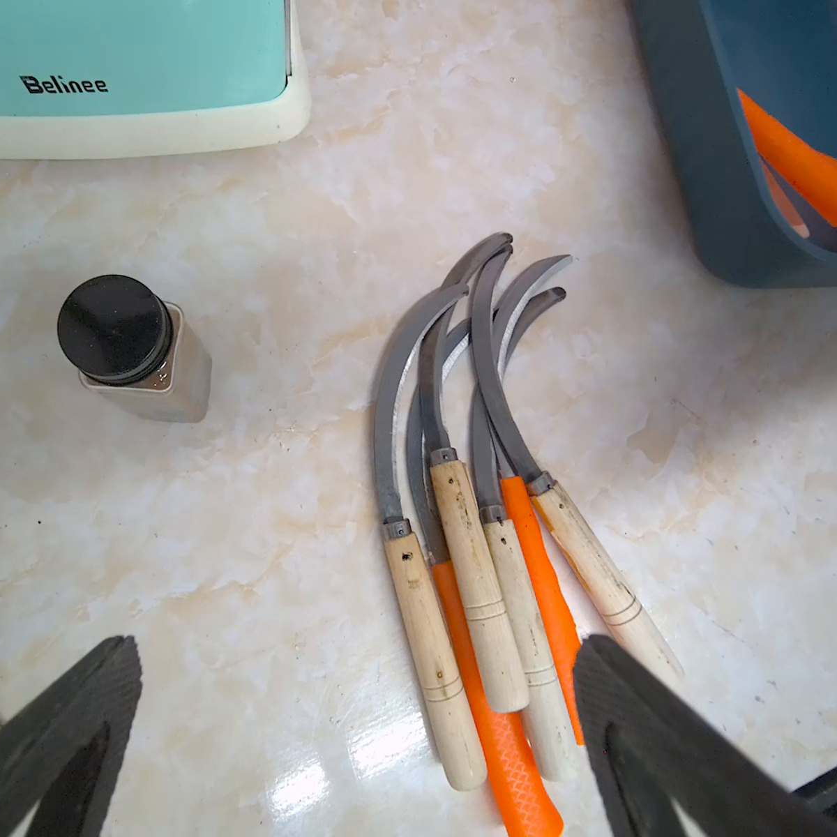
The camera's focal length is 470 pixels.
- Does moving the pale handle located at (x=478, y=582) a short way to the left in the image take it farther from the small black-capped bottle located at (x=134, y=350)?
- no
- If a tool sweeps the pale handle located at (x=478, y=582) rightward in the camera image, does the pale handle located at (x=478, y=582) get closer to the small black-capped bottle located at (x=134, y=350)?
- no
